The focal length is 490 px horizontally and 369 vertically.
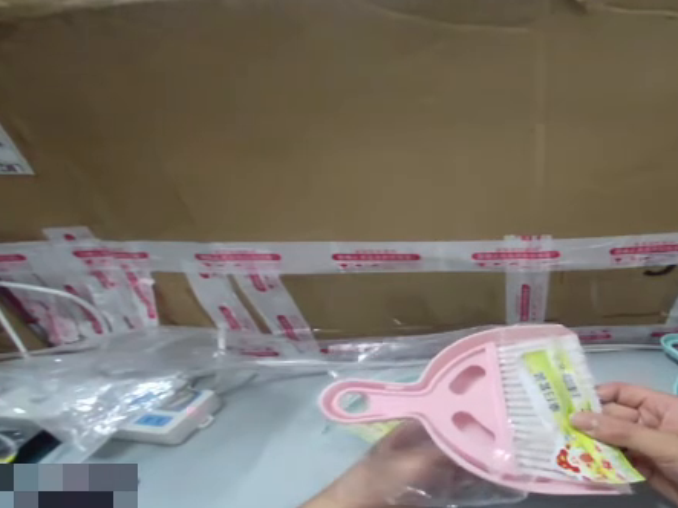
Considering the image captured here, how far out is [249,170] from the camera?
461mm

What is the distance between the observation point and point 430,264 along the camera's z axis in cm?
46.9

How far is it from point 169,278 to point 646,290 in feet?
1.628

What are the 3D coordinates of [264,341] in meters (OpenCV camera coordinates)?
(-0.082, 0.138, 0.620)

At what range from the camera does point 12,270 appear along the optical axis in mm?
629

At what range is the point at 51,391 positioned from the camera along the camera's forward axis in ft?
1.849

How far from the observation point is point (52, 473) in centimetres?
47.0

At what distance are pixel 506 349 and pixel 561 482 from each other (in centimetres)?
12.8

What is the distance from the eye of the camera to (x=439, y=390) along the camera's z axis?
0.325 meters

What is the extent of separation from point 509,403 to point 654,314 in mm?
293

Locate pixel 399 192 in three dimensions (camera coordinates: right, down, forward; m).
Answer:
(0.053, -0.070, 0.434)

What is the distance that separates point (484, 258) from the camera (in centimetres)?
45.1

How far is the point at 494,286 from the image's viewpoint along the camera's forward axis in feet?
1.603

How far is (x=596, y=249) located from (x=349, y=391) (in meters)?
0.279

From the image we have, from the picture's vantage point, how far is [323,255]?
0.498 m

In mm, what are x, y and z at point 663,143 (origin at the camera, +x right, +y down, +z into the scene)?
(257, -124, 353)

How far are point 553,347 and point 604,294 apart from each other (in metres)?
0.168
